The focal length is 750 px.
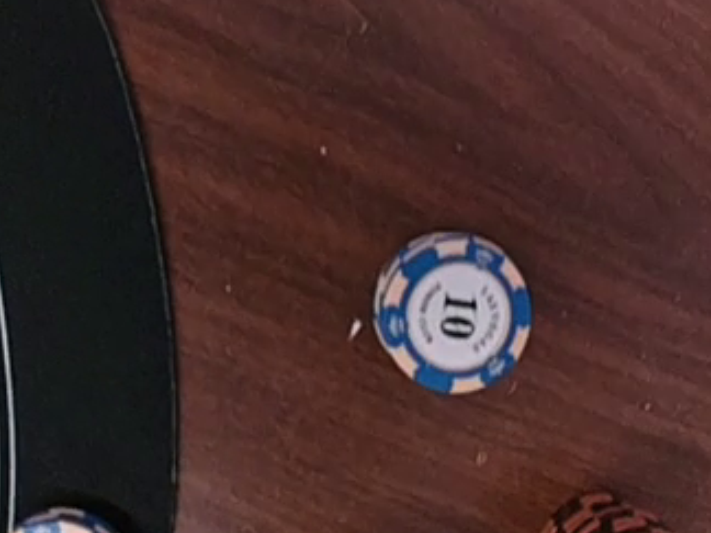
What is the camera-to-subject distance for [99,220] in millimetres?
191

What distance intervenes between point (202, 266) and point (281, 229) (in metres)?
0.024

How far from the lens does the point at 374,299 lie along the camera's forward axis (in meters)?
0.201

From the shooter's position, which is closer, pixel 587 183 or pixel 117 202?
pixel 117 202

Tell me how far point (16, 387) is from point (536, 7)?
0.185 meters

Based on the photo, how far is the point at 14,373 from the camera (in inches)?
7.41

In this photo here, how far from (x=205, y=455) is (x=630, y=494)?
0.131 metres

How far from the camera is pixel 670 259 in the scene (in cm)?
21.7

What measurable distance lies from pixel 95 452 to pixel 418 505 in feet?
0.302

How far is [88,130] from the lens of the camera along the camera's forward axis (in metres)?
0.190

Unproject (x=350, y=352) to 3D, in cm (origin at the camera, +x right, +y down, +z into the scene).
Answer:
(-0.2, 2.3, 20.4)

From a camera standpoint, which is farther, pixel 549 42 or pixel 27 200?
pixel 549 42

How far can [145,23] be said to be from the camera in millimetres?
193

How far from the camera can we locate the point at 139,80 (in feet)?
0.635

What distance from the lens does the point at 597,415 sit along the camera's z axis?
21.4 centimetres

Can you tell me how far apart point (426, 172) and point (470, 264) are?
0.103 ft

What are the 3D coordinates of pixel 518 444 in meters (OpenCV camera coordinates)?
(0.047, 0.052, 0.211)

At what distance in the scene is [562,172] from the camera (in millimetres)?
211

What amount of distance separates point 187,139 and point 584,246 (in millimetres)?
118

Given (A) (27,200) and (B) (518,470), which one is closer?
(A) (27,200)

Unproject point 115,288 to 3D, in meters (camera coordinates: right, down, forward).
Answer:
(-0.064, 0.006, 0.192)
